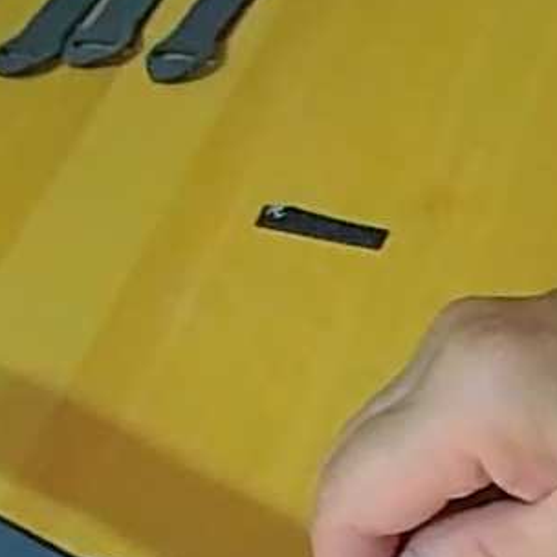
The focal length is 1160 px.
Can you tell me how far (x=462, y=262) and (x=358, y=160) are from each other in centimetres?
5.6

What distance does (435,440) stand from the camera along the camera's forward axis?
21.3 cm

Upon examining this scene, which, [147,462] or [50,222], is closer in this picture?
[147,462]

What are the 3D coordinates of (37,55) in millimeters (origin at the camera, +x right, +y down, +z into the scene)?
(-89, -83, 458)

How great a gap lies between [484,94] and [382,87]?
37mm

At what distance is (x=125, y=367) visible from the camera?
14.20 inches

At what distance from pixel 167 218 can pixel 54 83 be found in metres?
0.088

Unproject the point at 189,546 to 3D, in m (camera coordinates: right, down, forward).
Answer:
(-0.025, 0.075, 0.324)

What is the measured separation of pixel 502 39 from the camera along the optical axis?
438 mm

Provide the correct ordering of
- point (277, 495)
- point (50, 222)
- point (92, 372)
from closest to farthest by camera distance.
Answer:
point (277, 495) < point (92, 372) < point (50, 222)

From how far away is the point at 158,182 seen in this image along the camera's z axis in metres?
0.400

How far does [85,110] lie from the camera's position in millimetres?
433

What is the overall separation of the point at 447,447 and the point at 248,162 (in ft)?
0.686

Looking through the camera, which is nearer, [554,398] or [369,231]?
[554,398]

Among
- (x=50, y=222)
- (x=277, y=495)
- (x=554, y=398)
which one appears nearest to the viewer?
(x=554, y=398)

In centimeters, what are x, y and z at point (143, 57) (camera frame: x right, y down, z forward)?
(-4.9, -8.2, 44.9)

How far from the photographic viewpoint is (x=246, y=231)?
0.387 meters

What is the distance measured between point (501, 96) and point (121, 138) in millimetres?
135

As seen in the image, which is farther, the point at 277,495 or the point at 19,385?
the point at 19,385

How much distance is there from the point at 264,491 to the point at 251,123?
144 mm

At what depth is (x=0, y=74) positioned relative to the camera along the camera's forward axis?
0.454 m

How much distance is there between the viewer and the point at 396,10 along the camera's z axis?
0.458m

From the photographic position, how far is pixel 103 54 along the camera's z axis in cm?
45.3
